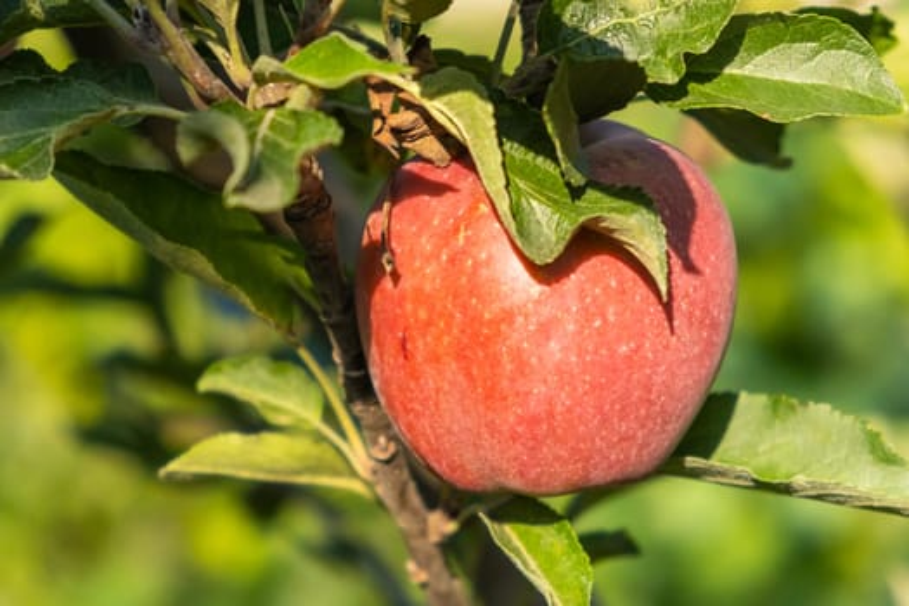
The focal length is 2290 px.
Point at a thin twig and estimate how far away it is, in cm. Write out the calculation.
Pixel: (336, 406)
Edge pixels: (302, 347), (366, 461)
Apparent span = √((366 - 302)² + (461 - 347)²) = 131 px
Actual span ≈ 3.0 cm
Depth = focal length × actual span / apparent span = 2290 × 3.0 / 131 = 52.4 cm
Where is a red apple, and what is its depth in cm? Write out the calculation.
Pixel: (544, 328)
Edge pixels: (367, 355), (734, 296)
Apparent span = √((734 - 367)² + (355 - 296)²) = 372 px
Actual span ≈ 7.3 cm
Depth = focal length × actual span / apparent span = 2290 × 7.3 / 372 = 44.9 cm
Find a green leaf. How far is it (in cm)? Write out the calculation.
Pixel: (196, 236)
Edge pixels: (61, 156), (310, 302)
Apparent span = √((310 - 61)² + (302 - 156)²) = 289 px
Actual span ≈ 6.0 cm
Depth = focal length × actual span / apparent span = 2290 × 6.0 / 289 = 47.5 cm
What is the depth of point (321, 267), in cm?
46.0
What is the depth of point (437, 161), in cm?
45.1
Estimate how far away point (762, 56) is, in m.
0.451
